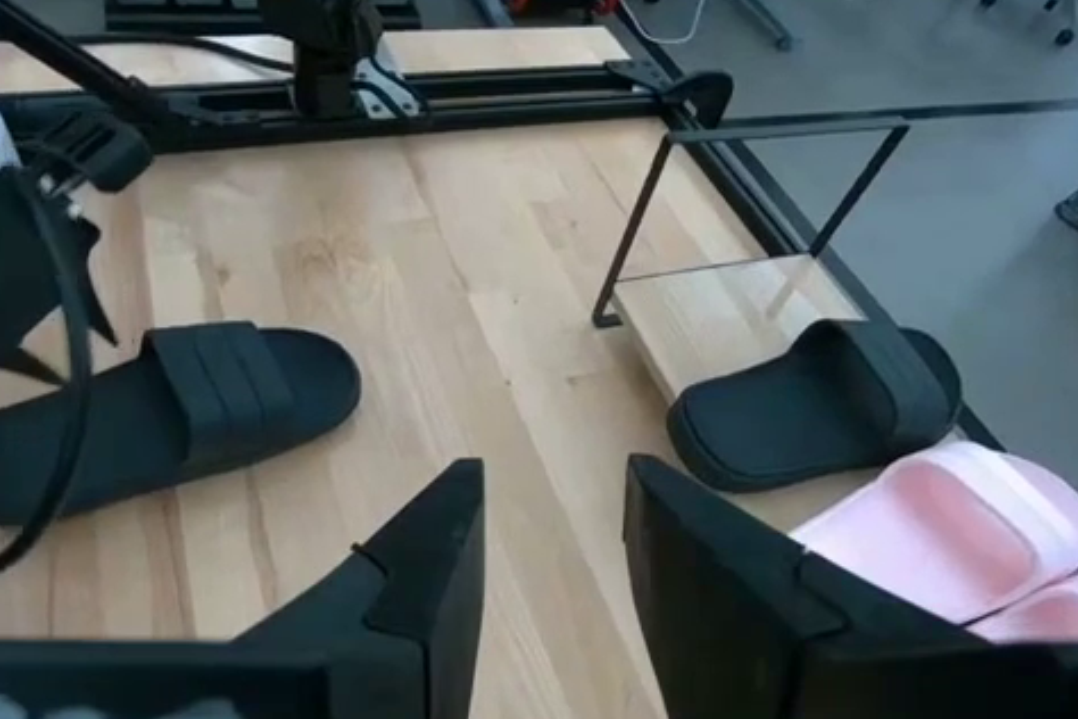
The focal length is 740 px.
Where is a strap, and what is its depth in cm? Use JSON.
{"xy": [217, 360], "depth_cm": 45.4}
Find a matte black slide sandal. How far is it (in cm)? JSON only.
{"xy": [849, 403], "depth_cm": 47.8}
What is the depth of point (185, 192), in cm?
62.2
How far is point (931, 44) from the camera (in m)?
3.07
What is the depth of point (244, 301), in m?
0.56
